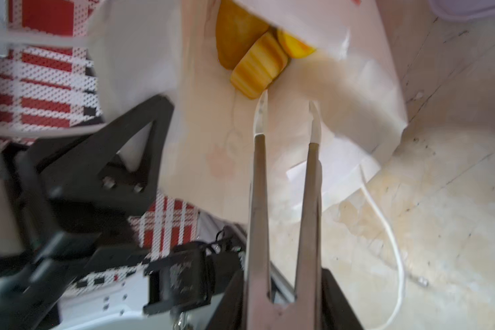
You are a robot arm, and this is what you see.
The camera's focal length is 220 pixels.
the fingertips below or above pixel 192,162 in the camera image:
below
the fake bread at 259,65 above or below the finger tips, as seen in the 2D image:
above
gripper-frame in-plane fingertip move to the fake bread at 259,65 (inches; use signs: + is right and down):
(-0.8, -2.3)
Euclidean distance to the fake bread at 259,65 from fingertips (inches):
9.0
